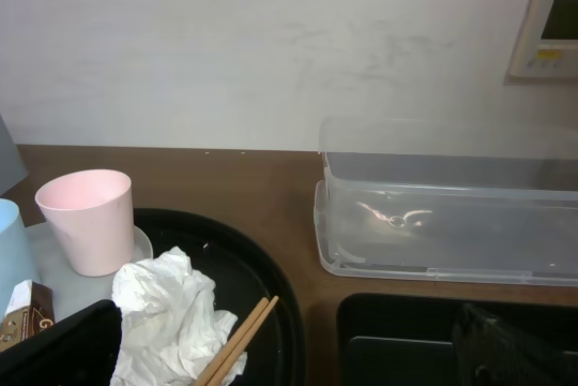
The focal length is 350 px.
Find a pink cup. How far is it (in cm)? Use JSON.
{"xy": [81, 214], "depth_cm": 28.4}
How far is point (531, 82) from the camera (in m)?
0.554
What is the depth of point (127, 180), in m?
0.326
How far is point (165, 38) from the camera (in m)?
0.544
